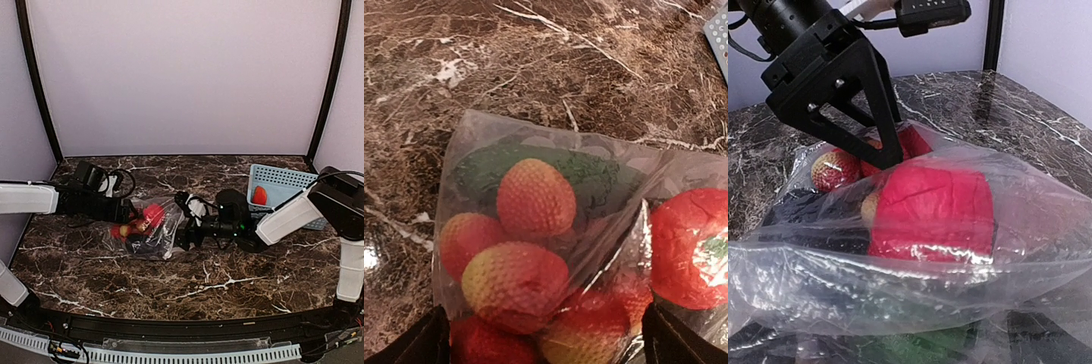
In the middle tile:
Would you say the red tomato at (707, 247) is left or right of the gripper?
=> right
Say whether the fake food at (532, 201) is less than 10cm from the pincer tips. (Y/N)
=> Y.
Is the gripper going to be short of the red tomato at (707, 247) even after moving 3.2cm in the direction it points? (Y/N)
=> N.
